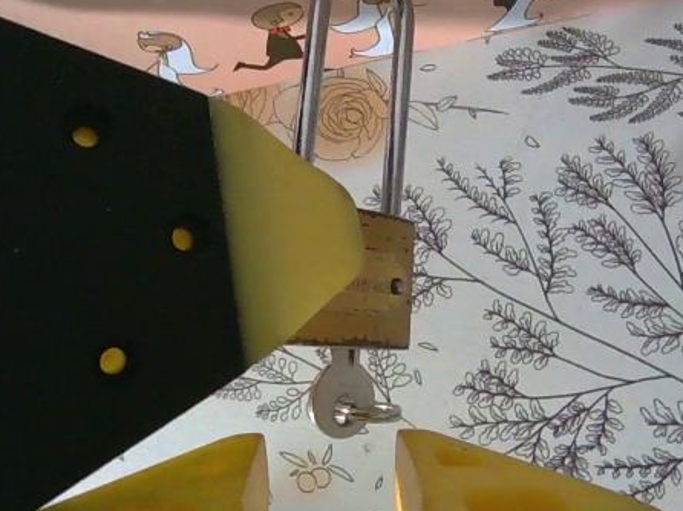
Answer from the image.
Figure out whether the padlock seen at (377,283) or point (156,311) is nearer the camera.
point (156,311)
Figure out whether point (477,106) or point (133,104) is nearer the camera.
point (133,104)
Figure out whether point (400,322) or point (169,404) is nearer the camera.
point (169,404)
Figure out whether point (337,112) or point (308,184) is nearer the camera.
point (308,184)
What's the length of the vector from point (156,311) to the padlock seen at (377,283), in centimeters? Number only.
5.0
